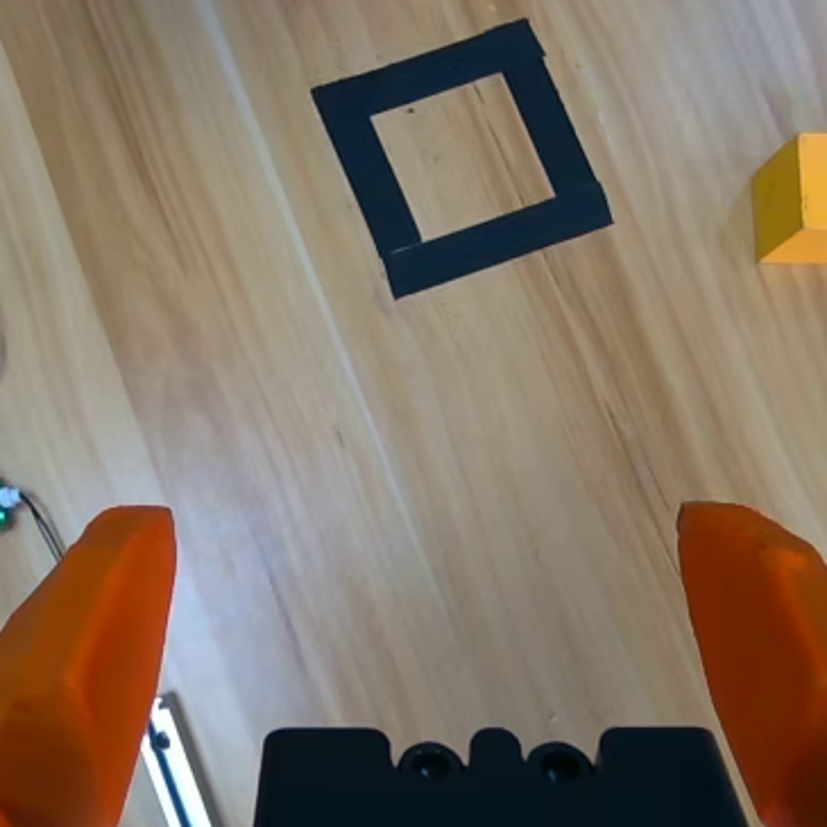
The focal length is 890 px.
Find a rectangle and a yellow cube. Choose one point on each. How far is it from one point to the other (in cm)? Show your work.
Rectangle: at (497, 241), depth ~ 38.4 cm
Yellow cube: at (823, 200), depth ~ 35.0 cm
Difference across the image ~ 12.6 cm
Depth difference = 38.4 - 35.0 = 3.4 cm
Straight-line distance = sqrt(difference across the image**2 + depth difference**2) = sqrt(12.6**2 + 3.4**2) = 13.1 cm
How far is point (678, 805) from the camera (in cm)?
7.6
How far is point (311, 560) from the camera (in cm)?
36.6
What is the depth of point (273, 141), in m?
0.39
